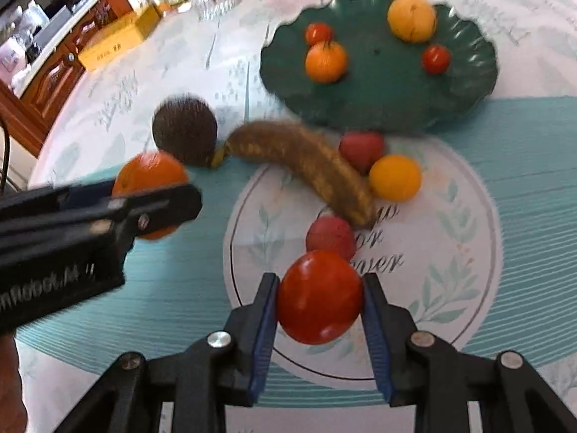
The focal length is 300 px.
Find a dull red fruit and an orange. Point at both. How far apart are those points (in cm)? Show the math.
Dull red fruit: pixel (331, 236), depth ≈ 18.2 cm
Orange: pixel (147, 171), depth ≈ 12.8 cm
Offset in the image plane ≈ 9.6 cm
Depth offset = 18.2 − 12.8 = 5.4 cm
Straight-line distance = √(offset in the image plane² + depth offset²) = √(9.6² + 5.4²) = 11.0 cm
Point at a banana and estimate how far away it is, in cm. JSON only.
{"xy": [308, 166], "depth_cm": 20.9}
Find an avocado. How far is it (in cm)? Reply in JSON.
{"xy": [184, 131], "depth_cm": 23.1}
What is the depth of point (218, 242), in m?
0.229
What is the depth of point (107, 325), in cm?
21.1
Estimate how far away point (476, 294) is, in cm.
17.6
